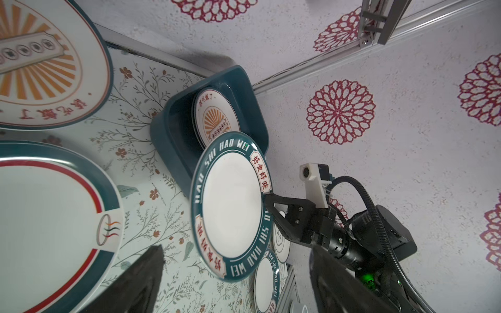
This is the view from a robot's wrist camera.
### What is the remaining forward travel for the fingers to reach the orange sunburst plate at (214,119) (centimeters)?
about 36.7 centimeters

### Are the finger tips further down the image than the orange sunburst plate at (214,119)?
yes

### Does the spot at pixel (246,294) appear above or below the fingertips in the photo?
below

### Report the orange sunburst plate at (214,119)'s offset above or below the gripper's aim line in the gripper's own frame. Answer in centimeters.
3.3 centimeters down

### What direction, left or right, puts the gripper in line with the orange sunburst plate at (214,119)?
left

